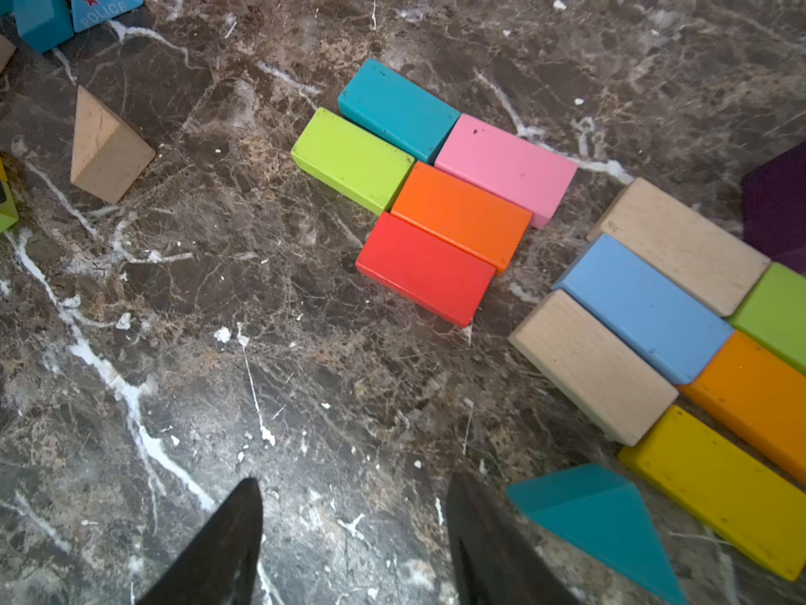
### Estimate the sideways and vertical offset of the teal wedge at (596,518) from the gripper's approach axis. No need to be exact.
Right: 9 cm / down: 3 cm

